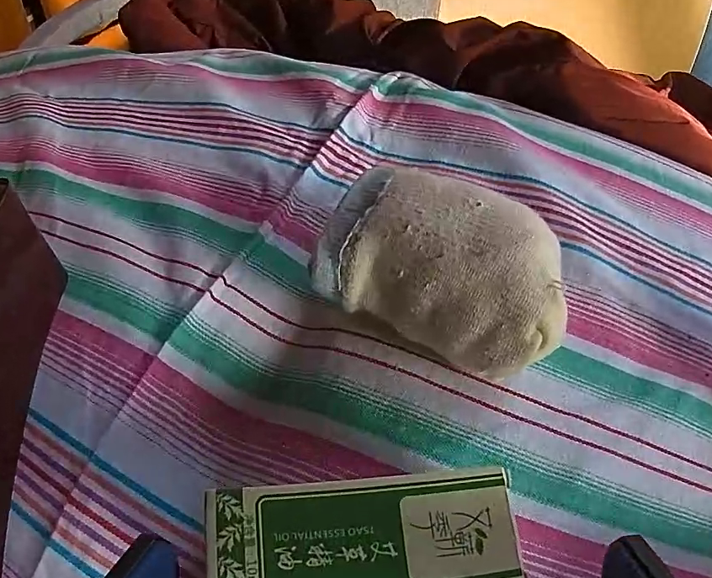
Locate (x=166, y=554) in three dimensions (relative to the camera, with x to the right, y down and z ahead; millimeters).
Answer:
(-43, 56, 97)

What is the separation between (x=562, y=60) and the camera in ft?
0.849

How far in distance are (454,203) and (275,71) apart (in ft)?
0.647

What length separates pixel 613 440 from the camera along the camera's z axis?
146mm

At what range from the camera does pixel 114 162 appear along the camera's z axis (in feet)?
0.804

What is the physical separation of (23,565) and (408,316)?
0.480ft

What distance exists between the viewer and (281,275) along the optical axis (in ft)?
0.648

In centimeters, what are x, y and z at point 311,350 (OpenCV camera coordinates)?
(-1.5, 2.1, 17.4)

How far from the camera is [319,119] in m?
0.255

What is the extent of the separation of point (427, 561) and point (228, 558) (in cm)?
4.3

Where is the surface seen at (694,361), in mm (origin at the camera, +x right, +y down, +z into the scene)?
(129, 23, 166)

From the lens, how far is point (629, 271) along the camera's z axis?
0.631 feet

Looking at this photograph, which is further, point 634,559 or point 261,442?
point 261,442

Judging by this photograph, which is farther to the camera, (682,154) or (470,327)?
(682,154)

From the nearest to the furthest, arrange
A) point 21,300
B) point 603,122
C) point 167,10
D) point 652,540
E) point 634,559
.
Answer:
point 634,559
point 652,540
point 21,300
point 603,122
point 167,10

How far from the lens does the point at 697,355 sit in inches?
6.59

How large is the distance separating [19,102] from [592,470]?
43.8 cm

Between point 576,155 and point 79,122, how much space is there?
0.291 m

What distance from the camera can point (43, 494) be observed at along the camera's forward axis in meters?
0.137

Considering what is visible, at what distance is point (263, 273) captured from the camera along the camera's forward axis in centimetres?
19.5

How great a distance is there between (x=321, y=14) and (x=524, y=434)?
35.4 cm

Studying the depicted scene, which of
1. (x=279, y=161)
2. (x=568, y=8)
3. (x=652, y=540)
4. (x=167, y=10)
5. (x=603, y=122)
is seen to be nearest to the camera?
(x=652, y=540)

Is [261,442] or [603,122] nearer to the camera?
[261,442]
